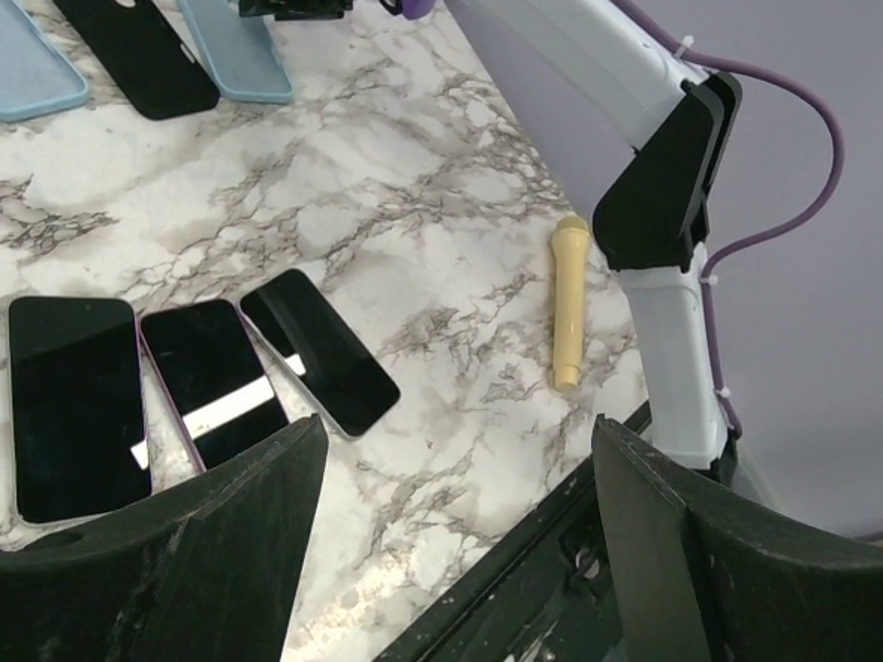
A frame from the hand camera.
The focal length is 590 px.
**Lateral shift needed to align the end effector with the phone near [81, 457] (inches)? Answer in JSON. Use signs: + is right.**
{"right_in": -9.5}

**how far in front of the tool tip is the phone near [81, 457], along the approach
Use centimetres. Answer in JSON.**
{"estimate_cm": 10.1}

